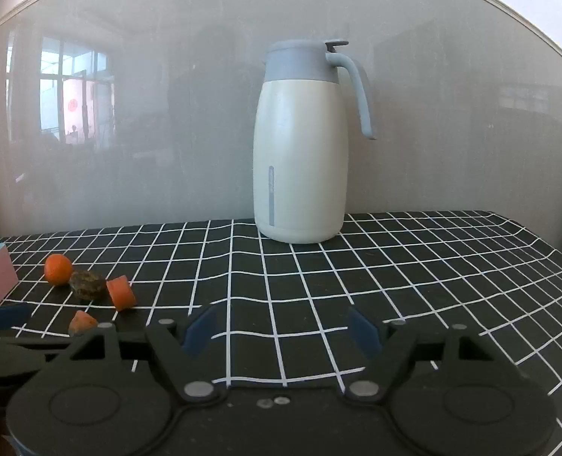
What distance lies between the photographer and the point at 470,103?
1.451ft

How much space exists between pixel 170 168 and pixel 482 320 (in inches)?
18.93

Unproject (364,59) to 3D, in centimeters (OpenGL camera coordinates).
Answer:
(14.1, 29.2, -40.3)

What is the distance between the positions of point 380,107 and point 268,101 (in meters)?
0.223

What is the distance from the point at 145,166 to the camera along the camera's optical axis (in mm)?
427

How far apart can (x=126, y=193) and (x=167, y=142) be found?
116 mm

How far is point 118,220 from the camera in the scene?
450 millimetres

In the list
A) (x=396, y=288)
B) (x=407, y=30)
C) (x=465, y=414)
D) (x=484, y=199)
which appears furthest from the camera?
(x=484, y=199)

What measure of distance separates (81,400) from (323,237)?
343 mm

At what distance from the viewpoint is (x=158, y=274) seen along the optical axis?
0.298m

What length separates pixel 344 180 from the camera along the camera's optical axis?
359mm

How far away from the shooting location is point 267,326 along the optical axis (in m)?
0.225

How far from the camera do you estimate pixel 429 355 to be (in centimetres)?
7.6

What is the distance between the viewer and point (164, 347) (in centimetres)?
7.1

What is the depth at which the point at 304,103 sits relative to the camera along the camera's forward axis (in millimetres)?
305

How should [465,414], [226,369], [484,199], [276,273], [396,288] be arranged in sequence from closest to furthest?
[465,414] < [226,369] < [396,288] < [276,273] < [484,199]

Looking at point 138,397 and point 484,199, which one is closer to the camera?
point 138,397

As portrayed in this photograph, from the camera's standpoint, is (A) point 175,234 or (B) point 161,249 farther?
(A) point 175,234

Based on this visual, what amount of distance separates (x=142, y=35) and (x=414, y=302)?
55.1 centimetres

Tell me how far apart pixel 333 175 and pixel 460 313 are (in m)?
0.219

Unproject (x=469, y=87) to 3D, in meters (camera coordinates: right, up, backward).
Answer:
(0.386, 0.298, -0.429)

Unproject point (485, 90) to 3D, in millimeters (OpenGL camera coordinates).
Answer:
(437, 307, -432)
